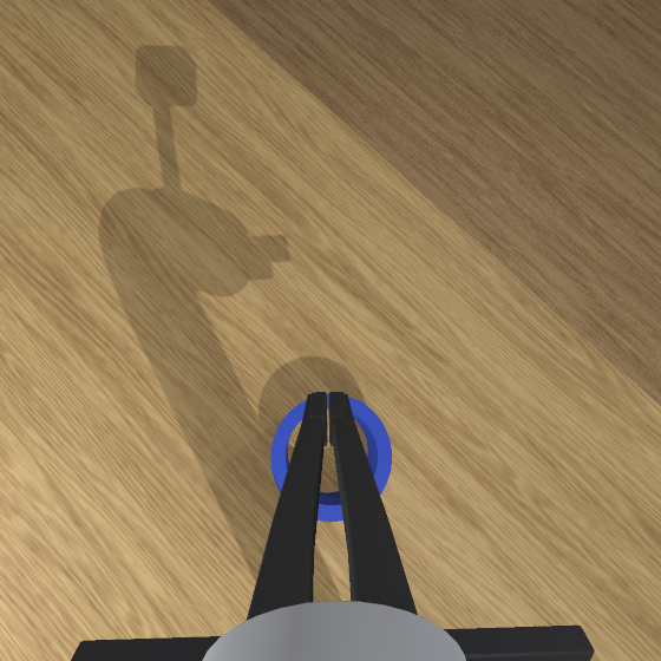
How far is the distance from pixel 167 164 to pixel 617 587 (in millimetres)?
614

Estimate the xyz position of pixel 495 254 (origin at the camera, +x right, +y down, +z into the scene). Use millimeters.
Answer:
(609, -281, 1352)

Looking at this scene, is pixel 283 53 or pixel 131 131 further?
pixel 283 53

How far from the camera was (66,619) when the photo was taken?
301mm

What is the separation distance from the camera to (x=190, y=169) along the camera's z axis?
39.9 cm

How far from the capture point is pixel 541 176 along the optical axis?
56.81 inches

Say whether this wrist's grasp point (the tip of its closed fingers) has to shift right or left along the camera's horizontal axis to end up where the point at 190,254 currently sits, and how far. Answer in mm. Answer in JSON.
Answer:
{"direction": "left", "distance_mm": 143}

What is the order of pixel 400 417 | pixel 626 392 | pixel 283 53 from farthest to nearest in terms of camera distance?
pixel 283 53 > pixel 626 392 > pixel 400 417

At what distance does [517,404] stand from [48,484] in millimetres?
444

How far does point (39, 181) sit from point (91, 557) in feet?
1.216

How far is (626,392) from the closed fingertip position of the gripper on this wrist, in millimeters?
364

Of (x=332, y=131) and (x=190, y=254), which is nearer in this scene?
(x=190, y=254)

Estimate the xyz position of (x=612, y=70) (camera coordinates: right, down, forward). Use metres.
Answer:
(1.225, -1.132, 1.592)

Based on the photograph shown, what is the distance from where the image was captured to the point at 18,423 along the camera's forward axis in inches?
13.02

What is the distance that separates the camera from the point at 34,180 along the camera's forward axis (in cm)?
38.2

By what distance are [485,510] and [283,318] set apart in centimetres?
26.8

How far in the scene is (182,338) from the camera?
0.359 meters

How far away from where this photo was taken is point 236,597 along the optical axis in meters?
0.314

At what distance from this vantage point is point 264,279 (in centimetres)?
37.8

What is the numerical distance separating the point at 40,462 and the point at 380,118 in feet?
5.045

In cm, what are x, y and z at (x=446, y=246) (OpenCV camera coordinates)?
(12.8, -9.3, 40.3)

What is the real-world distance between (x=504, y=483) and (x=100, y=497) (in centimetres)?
37.2

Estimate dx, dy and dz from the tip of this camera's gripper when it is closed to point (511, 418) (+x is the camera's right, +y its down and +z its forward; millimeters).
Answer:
(183, 48, 174)

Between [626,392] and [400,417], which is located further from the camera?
[626,392]

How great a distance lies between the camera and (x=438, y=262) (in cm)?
39.8

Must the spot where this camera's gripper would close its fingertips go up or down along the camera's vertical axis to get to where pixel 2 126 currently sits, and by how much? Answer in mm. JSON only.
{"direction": "up", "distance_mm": 259}

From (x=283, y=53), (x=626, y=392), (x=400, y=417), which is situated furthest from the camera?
(x=283, y=53)
